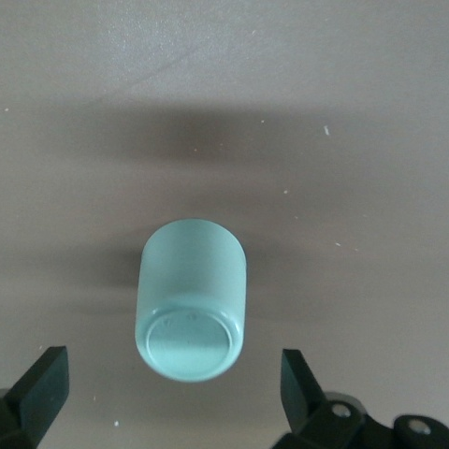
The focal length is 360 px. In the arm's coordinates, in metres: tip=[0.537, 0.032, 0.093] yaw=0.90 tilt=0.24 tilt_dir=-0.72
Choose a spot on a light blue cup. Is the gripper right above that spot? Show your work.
Light blue cup: pixel (191, 309)
Spot straight below the gripper: (180, 333)
Gap right in the picture: about 0.005 m
Gap up in the picture: about 0.014 m
Picture right, in the arm's axes = (cos(yaw), sin(yaw)) = (cos(0.90), sin(0.90)) = (0.622, 0.783)
Picture up, in the arm's axes = (-sin(yaw), cos(yaw)) = (-0.783, 0.622)
Move = gap right * picture right + gap up * picture up = 0.005 * (0.622, 0.783) + 0.014 * (-0.783, 0.622) = (-0.008, 0.013) m
Goal = tip + move = (0.537, 0.032) + (-0.008, 0.013) = (0.529, 0.045) m
Length of the move = sqrt((-0.008)^2 + 0.013^2) = 0.015 m
Lined up (within 0.02 m)? 0.015 < 0.02, so yes
